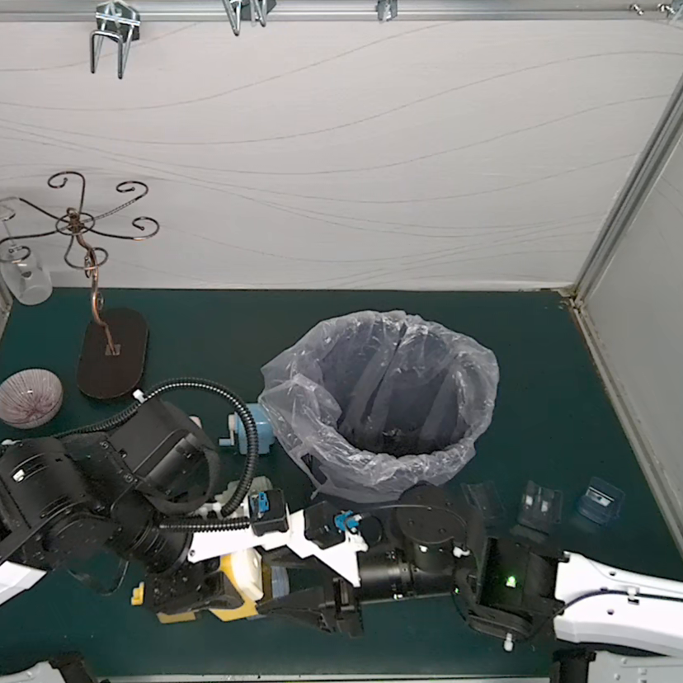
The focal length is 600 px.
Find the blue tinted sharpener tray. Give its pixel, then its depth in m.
(600, 496), 0.949 m
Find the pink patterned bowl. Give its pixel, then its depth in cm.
(25, 398), 104.7 cm
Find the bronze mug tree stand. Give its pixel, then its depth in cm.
(115, 343), 111.3 cm
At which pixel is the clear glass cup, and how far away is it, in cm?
(21, 271), 98.7 cm
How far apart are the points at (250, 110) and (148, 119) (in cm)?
16.9
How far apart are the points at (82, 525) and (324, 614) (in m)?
0.271
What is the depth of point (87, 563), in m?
0.432
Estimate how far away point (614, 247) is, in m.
1.152
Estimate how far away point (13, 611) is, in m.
0.427
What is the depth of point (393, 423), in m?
0.904
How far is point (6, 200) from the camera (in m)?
0.896
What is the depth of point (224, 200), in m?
1.105
